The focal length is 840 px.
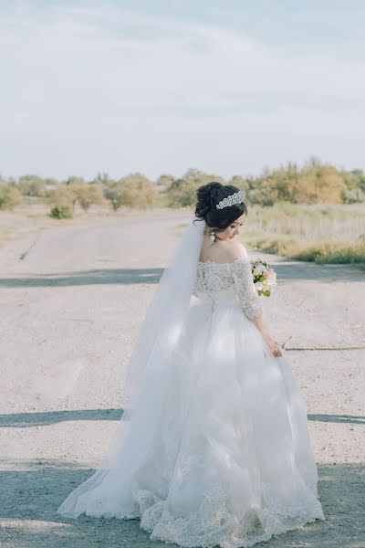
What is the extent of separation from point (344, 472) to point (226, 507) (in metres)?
1.37

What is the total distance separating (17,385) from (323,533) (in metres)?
4.77

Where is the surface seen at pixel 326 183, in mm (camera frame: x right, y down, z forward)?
(11195, -7072, 65750)

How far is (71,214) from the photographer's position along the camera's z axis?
64.9m

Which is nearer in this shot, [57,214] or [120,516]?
[120,516]

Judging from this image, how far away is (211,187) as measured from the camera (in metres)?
5.21

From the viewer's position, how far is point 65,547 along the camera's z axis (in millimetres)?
4645

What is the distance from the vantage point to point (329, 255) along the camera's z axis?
2308 cm

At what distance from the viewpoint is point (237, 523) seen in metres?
4.71

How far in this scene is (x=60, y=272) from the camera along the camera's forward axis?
68.6ft

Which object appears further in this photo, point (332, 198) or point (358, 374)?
point (332, 198)

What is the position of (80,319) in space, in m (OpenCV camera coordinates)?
(-1.60, 0.71, 13.26)

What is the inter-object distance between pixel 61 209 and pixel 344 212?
79.3 ft

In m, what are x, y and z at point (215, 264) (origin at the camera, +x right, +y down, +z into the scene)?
(0.21, -0.06, 5.21)

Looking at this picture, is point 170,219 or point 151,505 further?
point 170,219

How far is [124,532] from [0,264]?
65.8ft

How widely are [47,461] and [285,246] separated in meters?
20.6

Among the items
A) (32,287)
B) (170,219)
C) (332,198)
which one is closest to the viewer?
(32,287)

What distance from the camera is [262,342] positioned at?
527cm

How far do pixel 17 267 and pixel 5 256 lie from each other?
458cm

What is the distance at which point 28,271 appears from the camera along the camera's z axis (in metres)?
21.5

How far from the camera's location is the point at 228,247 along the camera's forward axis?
519cm

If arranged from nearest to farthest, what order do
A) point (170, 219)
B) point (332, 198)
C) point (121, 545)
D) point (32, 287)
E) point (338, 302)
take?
1. point (121, 545)
2. point (338, 302)
3. point (32, 287)
4. point (170, 219)
5. point (332, 198)
